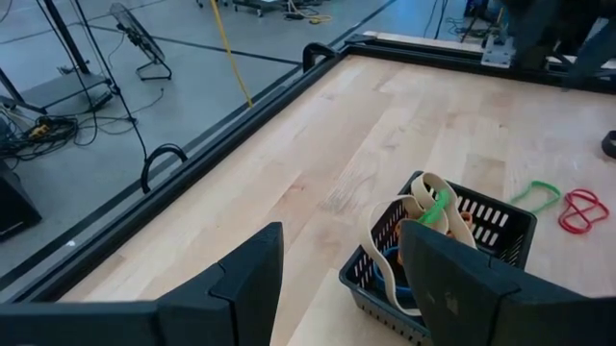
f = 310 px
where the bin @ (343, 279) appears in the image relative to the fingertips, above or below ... below
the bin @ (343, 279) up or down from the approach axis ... down
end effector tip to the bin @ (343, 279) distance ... 12.6 cm
